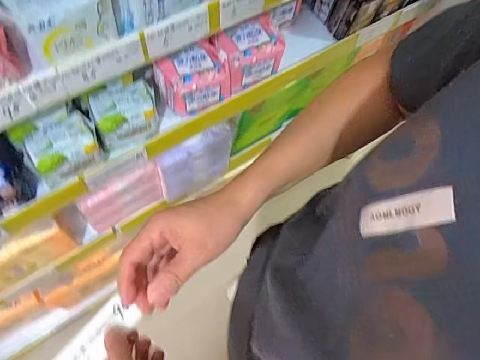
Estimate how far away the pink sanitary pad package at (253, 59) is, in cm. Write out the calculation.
Opposite edges: (227, 64), (284, 40)
Actual size ≈ 11.5 cm
Size in the image = √((284 - 227)² + (64 - 40)²) = 62 px
Focal length ≈ 400 px
Depth = focal length × actual size / size in the image = 400 × 11.5 / 62 = 74.2 cm
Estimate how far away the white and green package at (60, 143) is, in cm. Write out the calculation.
Opposite edges: (25, 163), (92, 124)
Actual size ≈ 11.9 cm
Size in the image = √((92 - 25)² + (163 - 124)²) = 78 px
Depth = focal length × actual size / size in the image = 400 × 11.9 / 78 = 61.0 cm
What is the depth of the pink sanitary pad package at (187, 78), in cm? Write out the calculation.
Opposite edges: (160, 94), (227, 64)
Actual size ≈ 12.8 cm
Size in the image = √((227 - 160)² + (94 - 64)²) = 73 px
Depth = focal length × actual size / size in the image = 400 × 12.8 / 73 = 70.1 cm
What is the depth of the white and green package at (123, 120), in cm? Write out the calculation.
Opposite edges: (91, 121), (155, 96)
Actual size ≈ 11.3 cm
Size in the image = √((155 - 91)² + (121 - 96)²) = 69 px
Depth = focal length × actual size / size in the image = 400 × 11.3 / 69 = 65.5 cm
